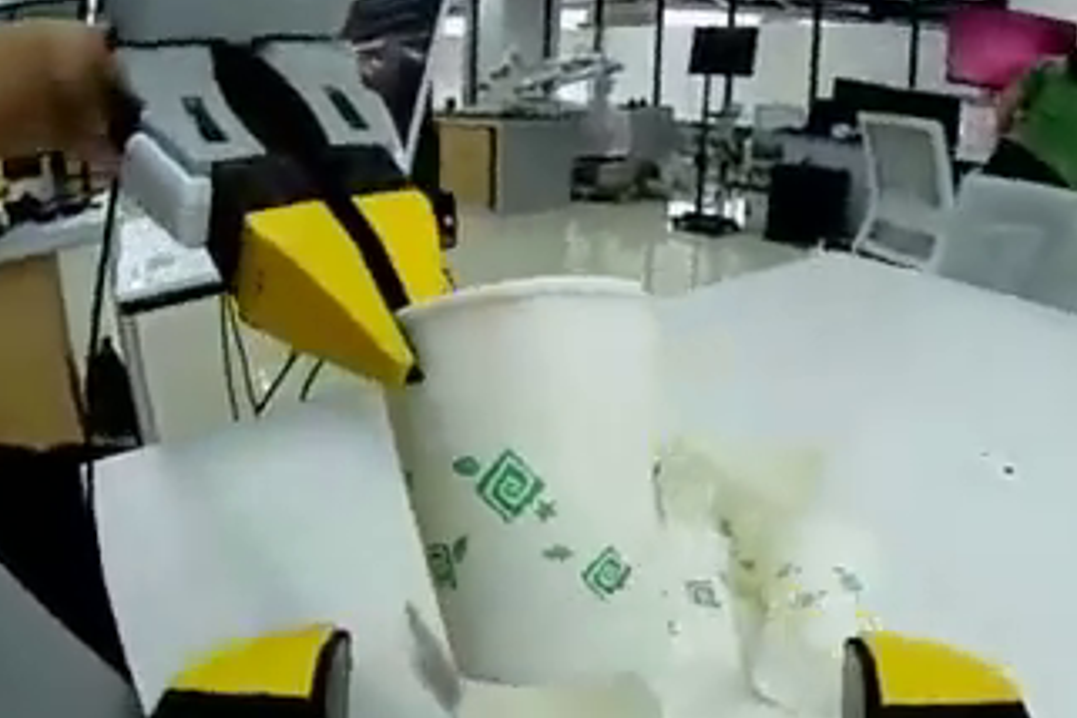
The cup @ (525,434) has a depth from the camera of 0.142 m.
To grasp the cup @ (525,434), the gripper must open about 0.054 m.
